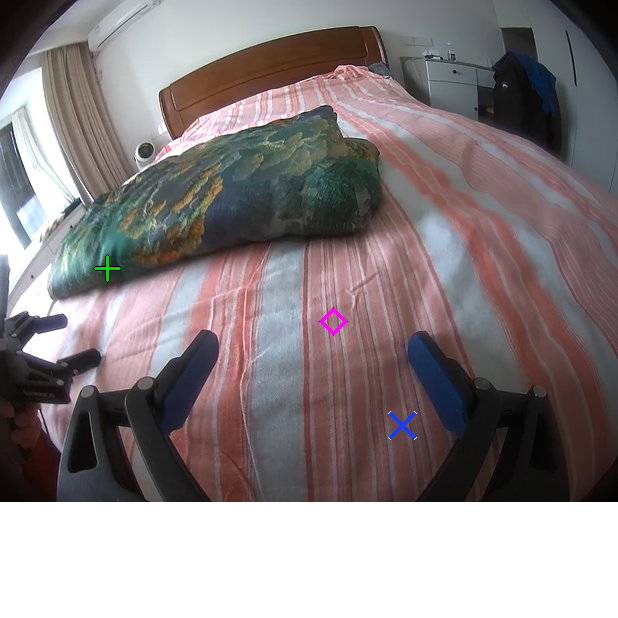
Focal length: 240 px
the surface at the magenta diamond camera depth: 12.4 cm
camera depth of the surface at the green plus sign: 18.8 cm
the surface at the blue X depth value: 7.8 cm
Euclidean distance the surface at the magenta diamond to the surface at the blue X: 6.6 cm
